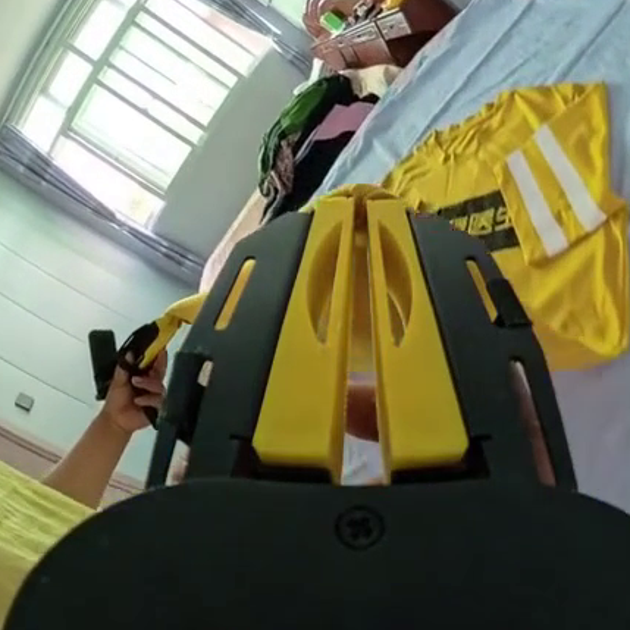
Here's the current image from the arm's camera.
camera range to the point at (463, 566): 0.05m
distance camera to the point at (53, 172): 3.66m
distant one of the point at (265, 87), the point at (149, 263): The point at (149, 263)
the point at (28, 201) depth from viewpoint: 3.52m
3D dist the point at (28, 201) to the point at (463, 566): 4.65m
measured distance the point at (102, 210) to the point at (265, 87): 2.14m
